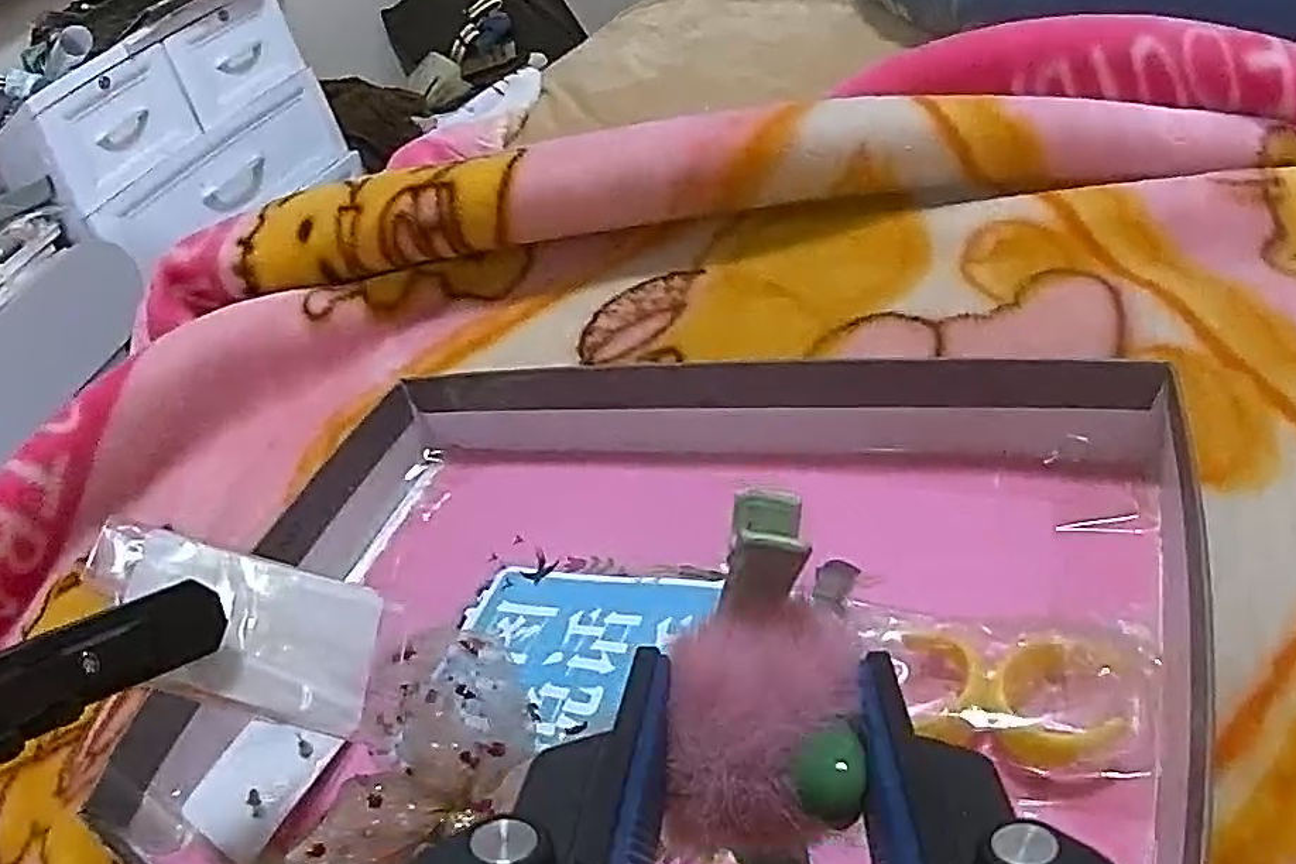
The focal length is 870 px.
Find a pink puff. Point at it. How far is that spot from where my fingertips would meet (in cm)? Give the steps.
Where the fingertips would meet: pixel (770, 705), depth ≈ 12.9 cm
Pink puff: pixel (756, 679), depth ≈ 10.9 cm
Forward = object depth - fingertip depth = 10.9 - 12.9 = -2.0 cm
Right of the fingertips ≈ -0.2 cm
Down from the fingertips ≈ -0.9 cm
Total distance = √(forward² + right² + down²) = √((-2.0)² + (-0.2)² + (-0.9)²) = 2.2 cm
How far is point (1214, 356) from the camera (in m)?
0.288
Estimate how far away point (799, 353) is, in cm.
35.7
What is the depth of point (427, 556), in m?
0.316
